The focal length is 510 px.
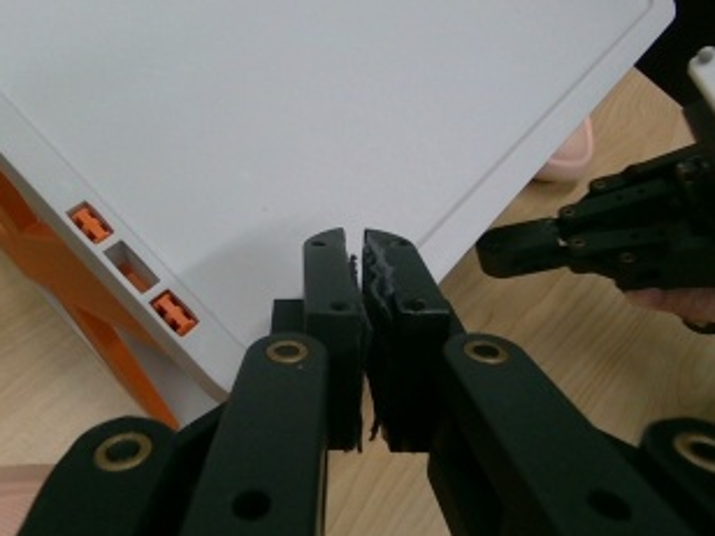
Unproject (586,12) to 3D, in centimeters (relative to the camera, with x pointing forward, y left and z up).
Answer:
(19.9, -8.6, 9.7)

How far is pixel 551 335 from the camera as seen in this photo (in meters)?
0.346

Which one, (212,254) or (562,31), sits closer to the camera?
(212,254)

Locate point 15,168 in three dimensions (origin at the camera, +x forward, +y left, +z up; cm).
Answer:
(9.9, 7.3, 2.1)

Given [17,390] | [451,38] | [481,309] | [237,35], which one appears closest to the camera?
[237,35]

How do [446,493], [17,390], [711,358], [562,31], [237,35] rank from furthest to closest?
[711,358]
[17,390]
[562,31]
[237,35]
[446,493]

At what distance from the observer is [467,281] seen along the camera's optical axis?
0.342 metres

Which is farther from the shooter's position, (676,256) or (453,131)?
(676,256)

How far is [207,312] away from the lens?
101 mm

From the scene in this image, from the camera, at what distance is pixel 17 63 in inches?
4.51

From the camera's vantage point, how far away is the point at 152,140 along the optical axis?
0.119 meters

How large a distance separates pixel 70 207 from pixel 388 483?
225 mm

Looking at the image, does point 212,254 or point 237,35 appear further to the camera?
point 237,35

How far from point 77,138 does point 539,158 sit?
0.126m

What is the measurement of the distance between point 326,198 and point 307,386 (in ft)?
0.234

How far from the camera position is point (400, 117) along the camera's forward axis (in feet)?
0.483

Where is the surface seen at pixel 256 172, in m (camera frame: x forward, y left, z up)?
(0.125, 0.026, 0.024)

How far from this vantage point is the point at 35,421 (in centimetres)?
22.5

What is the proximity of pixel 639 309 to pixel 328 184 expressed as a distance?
0.330 metres

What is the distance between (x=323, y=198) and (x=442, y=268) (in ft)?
0.112

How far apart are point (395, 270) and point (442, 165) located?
0.064m

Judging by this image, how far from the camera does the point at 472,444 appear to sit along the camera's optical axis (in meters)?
0.065

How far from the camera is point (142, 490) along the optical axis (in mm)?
50
